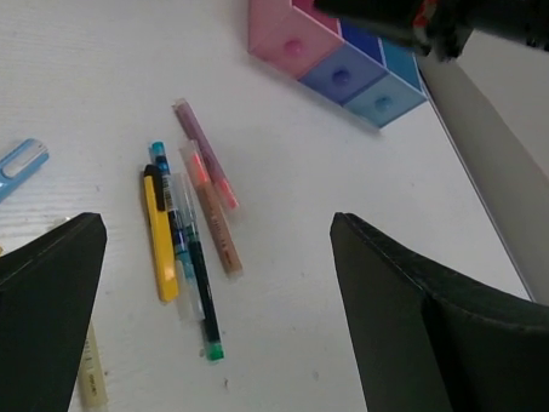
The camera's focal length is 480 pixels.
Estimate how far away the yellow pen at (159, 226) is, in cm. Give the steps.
Actual span: about 10.1 cm
Edge pixels: (151, 164), (170, 300)
Span in pixels = sqrt((170 - 151)^2 + (300 - 164)^2) = 137 px
Distance = focal length * actual span / span in pixels = 480 * 10.1 / 137 = 35.4 cm
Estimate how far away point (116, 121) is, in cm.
37.2
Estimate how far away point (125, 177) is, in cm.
35.4
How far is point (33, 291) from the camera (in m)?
0.097
